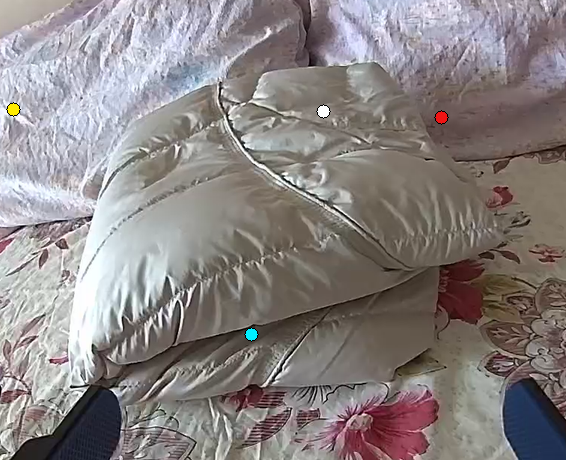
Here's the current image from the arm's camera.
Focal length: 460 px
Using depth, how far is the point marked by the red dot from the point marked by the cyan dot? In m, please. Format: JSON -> {"value_m": 0.334}
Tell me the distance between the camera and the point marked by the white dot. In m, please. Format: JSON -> {"value_m": 0.361}
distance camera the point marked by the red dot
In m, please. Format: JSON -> {"value_m": 0.475}
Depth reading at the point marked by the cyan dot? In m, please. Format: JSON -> {"value_m": 0.276}
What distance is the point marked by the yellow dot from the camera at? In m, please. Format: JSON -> {"value_m": 0.610}
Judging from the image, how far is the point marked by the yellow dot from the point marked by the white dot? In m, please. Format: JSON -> {"value_m": 0.522}
